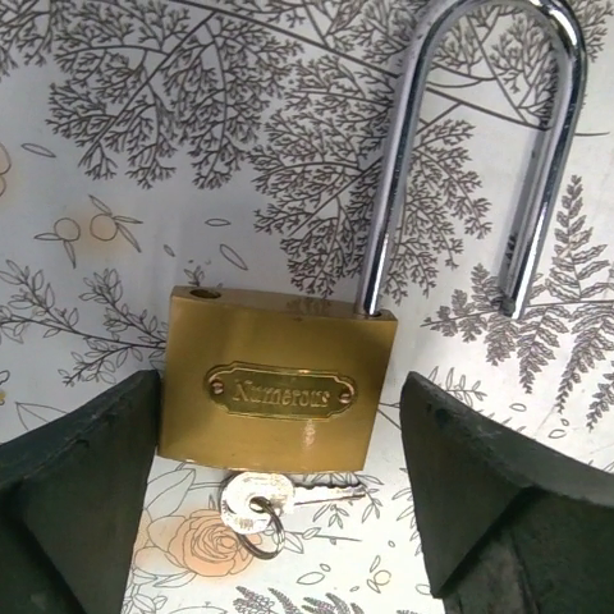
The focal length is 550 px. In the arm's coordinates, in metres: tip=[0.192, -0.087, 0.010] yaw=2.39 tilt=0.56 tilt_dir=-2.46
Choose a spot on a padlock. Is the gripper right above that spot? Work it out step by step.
Padlock: pixel (275, 357)
Spot straight below the gripper: (275, 381)
Offset right in the image ≈ -0.001 m
Offset up in the image ≈ 0.011 m
Image right, in the arm's axes = (cos(yaw), sin(yaw)) = (cos(2.39), sin(2.39)) = (-0.731, 0.683)
Image up, in the arm's axes = (-sin(yaw), cos(yaw)) = (-0.683, -0.731)
Move = offset right · image right + offset up · image up = -0.001 · (-0.731, 0.683) + 0.011 · (-0.683, -0.731) = (-0.007, -0.009) m
New position = tip + move = (0.192, -0.087) + (-0.007, -0.009) = (0.185, -0.096) m
Length of the move = √((-0.007)² + (-0.009)²) = 0.011 m
Lined up (within 0.02 m)? 0.011 < 0.02, so yes
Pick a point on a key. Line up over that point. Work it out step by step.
Key: pixel (267, 486)
Spot straight below the gripper: (275, 381)
Offset right in the image ≈ -0.002 m
Offset up in the image ≈ -0.036 m
Image right, in the arm's axes = (cos(yaw), sin(yaw)) = (cos(2.39), sin(2.39)) = (-0.731, 0.683)
Image up, in the arm's axes = (-sin(yaw), cos(yaw)) = (-0.683, -0.731)
Move = offset right · image right + offset up · image up = -0.002 · (-0.731, 0.683) + (-0.036) · (-0.683, -0.731) = (0.026, 0.025) m
New position = tip + move = (0.192, -0.087) + (0.026, 0.025) = (0.218, -0.062) m
Length of the move = √(0.026² + 0.025²) = 0.036 m
Lined up before moving (within 0.02 m)? 0.036 ≥ 0.02, so no
